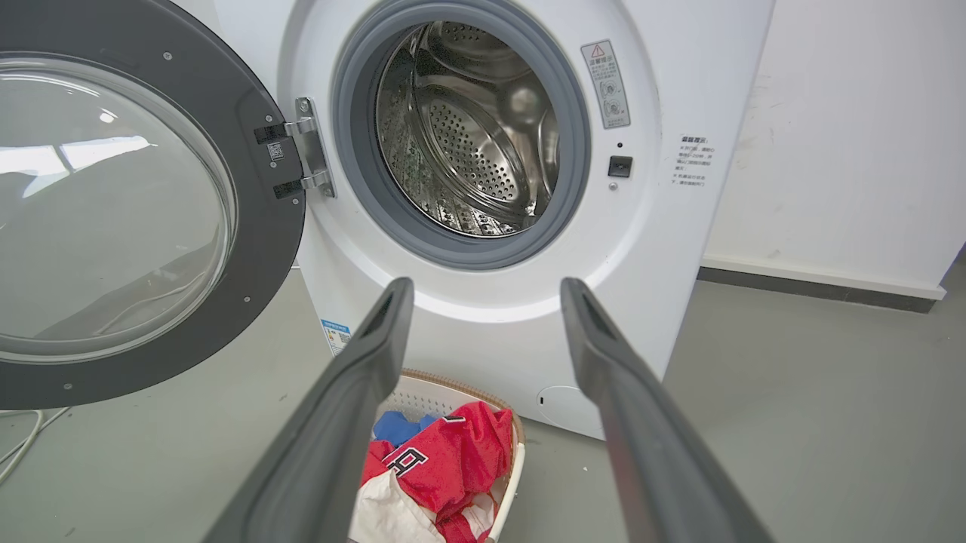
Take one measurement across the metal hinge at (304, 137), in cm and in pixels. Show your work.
Real size: about 11.5 cm
Endpoints: (296, 103), (316, 187)
Apparent size = sqrt((316 - 296)^2 + (187 - 103)^2) = 86 px
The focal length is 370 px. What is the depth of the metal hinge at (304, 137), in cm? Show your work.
Distance from the camera = focal length * real size / apparent size = 370 * 11.5 / 86 = 49.5 cm
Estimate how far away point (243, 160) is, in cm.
45.0
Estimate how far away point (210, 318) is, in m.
0.48
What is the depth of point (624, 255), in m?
0.42
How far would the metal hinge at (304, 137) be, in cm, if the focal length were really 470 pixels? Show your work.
Distance from the camera = focal length * real size / apparent size = 470 * 11.5 / 86 = 62.8 cm
